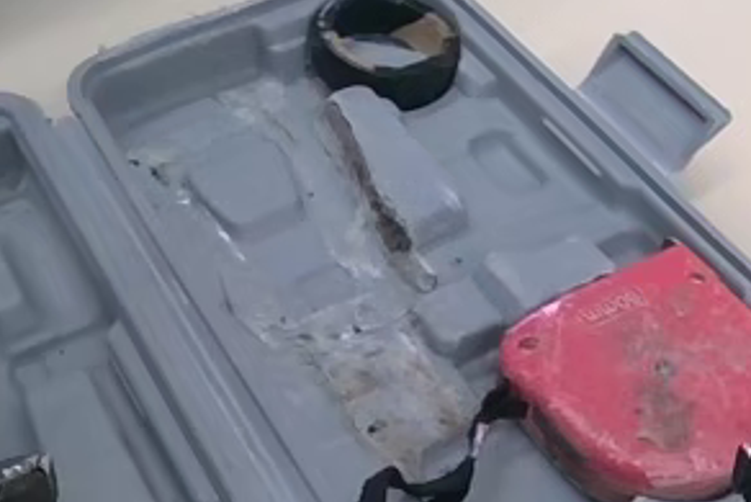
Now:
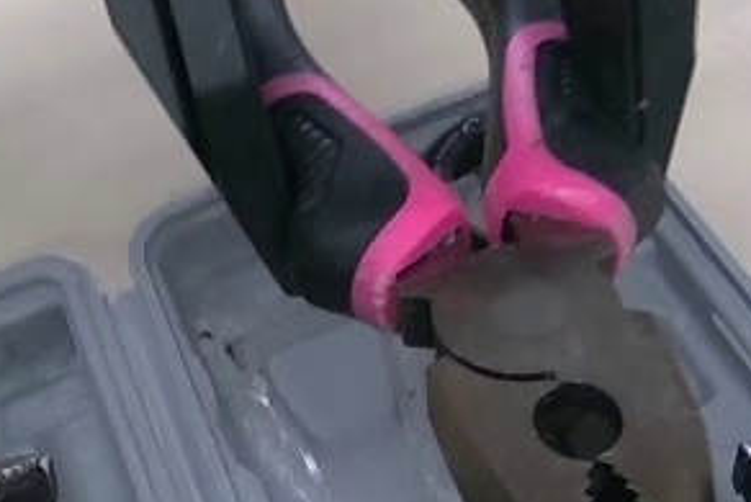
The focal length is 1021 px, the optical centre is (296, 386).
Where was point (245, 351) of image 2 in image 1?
[168, 172]
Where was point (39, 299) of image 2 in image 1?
out of view
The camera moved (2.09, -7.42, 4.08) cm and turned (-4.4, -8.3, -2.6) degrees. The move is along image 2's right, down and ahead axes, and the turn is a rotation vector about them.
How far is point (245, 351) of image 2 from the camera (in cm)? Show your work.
In image 1: (168, 172)
Lens distortion: small
Corrected for the turn = (168, 172) rotated by (4.4, 8.3, 2.6) degrees = (327, 88)
Disparity in y = 88 - 351 = -263 px
Pixels from centre = 88 - 386 = -298 px
Depth = (focal length * move down - pixels from centre * move ahead) / disparity = (1021 * (-7.42) - (-298) * 4.08) / (-263) = (-7575.82 - (-1215.84)) / (-263) = -6359.98 / (-263) = 24.2 cm
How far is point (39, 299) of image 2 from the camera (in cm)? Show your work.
In image 1: out of view, so can't triangulate
Depth by eye: about 23.8 cm
